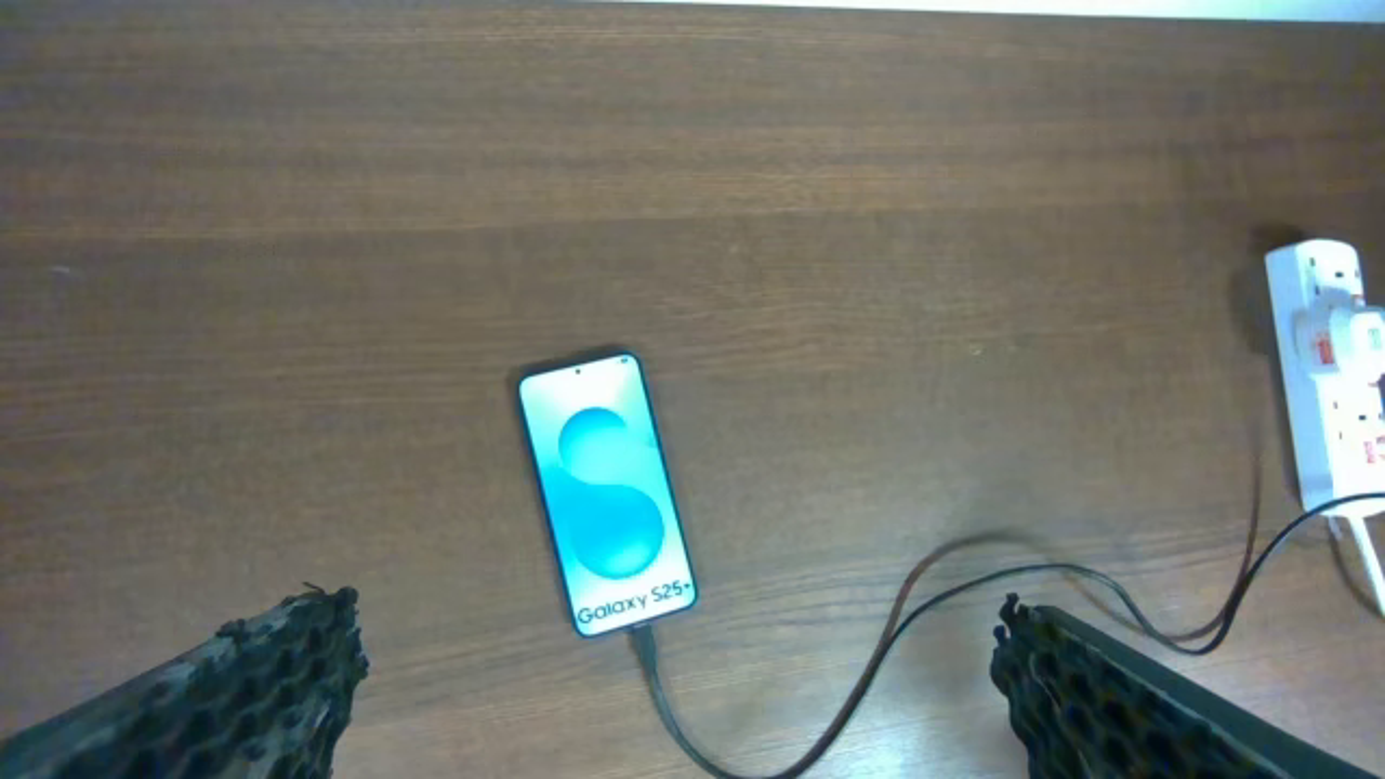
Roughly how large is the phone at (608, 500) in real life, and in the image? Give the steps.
True span ~ 15.8 cm
Opposite edges: (574, 363), (639, 621)
Span in pixels = sqrt((639 - 574)**2 + (621 - 363)**2) = 266 px
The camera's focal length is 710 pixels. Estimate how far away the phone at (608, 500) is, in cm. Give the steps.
Depth = focal length * true span / span in pixels = 710 * 15.8 / 266 = 42.2 cm
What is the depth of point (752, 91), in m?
0.472
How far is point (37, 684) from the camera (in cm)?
35.8
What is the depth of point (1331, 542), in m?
0.533
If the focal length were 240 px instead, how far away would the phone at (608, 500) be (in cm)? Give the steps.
Depth = focal length * true span / span in pixels = 240 * 15.8 / 266 = 14.3 cm
